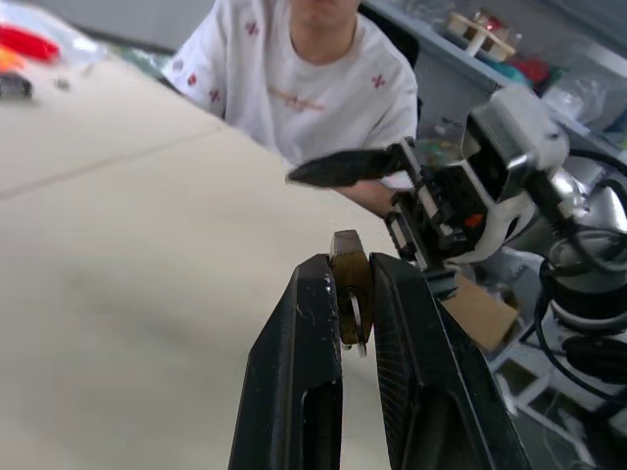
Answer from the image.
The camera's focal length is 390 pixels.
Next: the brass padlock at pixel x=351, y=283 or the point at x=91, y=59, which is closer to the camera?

The brass padlock at pixel x=351, y=283

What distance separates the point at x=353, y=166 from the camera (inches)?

9.4 in

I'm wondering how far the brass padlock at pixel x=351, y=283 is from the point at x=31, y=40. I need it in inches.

21.1 in

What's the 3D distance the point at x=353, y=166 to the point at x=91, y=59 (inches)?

19.0 in

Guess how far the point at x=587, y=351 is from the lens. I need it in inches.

11.9 in

